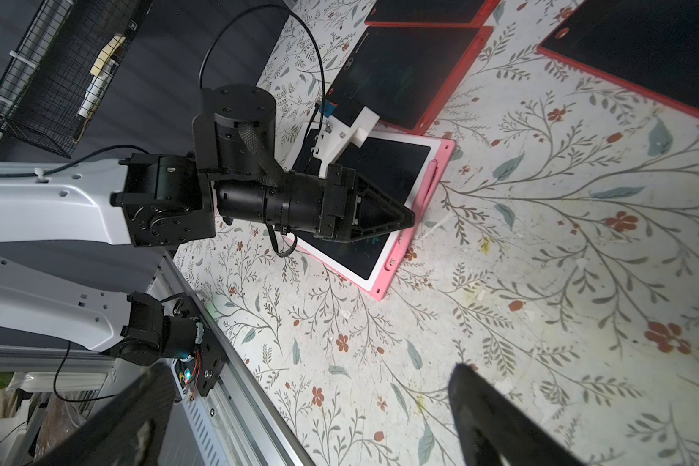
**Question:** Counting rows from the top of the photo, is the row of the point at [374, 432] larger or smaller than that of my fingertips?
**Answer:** Larger.

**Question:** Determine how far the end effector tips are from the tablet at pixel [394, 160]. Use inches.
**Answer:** About 12.3 in.

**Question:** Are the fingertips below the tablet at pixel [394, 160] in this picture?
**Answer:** Yes.

